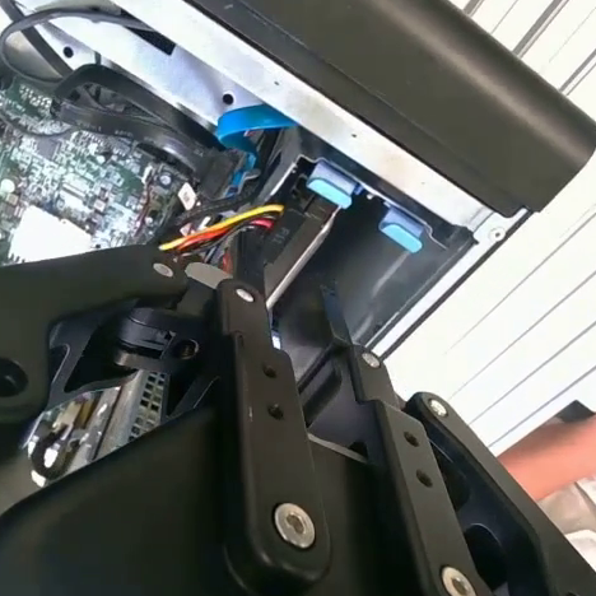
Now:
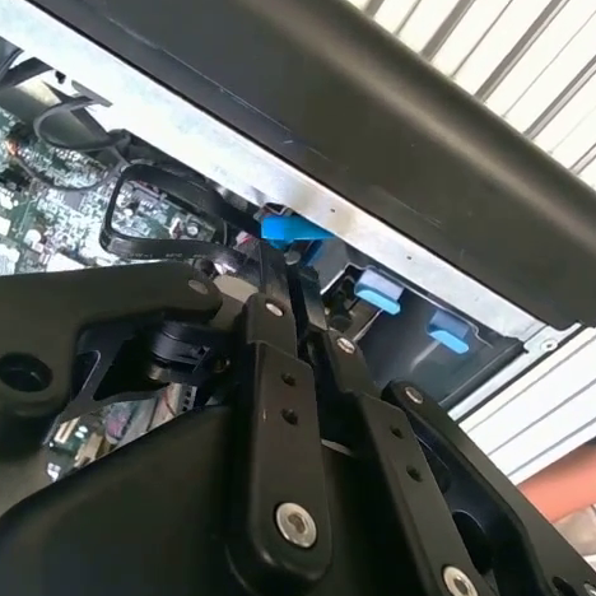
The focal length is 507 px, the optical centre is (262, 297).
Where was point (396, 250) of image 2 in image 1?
[343, 128]
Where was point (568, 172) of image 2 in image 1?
[506, 49]
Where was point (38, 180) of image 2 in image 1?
[12, 126]
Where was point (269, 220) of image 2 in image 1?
[225, 117]
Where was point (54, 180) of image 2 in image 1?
[27, 127]
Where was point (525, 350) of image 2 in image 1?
[475, 241]
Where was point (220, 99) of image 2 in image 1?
out of view
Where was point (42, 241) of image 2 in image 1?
[16, 193]
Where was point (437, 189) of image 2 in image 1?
[377, 59]
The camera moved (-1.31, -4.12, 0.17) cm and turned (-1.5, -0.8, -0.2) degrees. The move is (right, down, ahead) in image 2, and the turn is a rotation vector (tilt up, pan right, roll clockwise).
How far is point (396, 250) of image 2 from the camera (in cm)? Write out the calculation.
In image 1: (343, 128)
Lens distortion: small
Without the rotation = (343, 128) rotated by (1.5, 0.8, 0.2) degrees = (352, 113)
Shift in y = 113 - 250 = -137 px
Pixels from centre = 113 - 297 = -184 px
Depth = (focal length * move down - pixels from centre * move ahead) / shift = (507 * (-4.12) - (-184) * 0.17) / (-137) = (-2088.84 - (-31.28)) / (-137) = -2057.56 / (-137) = 15.0 cm
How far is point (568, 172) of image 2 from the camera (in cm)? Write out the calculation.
In image 1: (506, 49)
Lens distortion: small
Without the rotation = (506, 49) rotated by (1.5, 0.8, 0.2) degrees = (519, 31)
Shift in y = 31 - 172 = -141 px
Pixels from centre = 31 - 297 = -266 px
Depth = (focal length * move down - pixels from centre * move ahead) / shift = (507 * (-4.12) - (-266) * 0.17) / (-141) = (-2088.84 - (-45.22)) / (-141) = -2043.62 / (-141) = 14.5 cm
